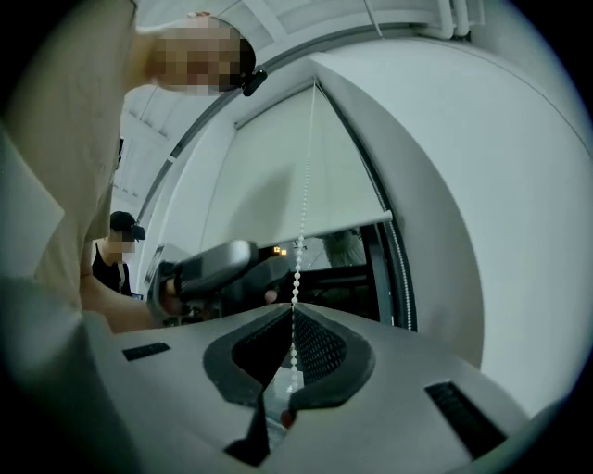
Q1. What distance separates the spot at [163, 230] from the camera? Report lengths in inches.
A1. approx. 18.1 in

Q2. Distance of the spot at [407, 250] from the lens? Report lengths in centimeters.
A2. approx. 26.4 cm

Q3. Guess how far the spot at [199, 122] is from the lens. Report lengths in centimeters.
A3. approx. 103.3 cm

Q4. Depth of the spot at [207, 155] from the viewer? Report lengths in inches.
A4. approx. 28.0 in

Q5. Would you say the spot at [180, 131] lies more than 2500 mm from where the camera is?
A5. no

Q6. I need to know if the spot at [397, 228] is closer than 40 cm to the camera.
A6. yes

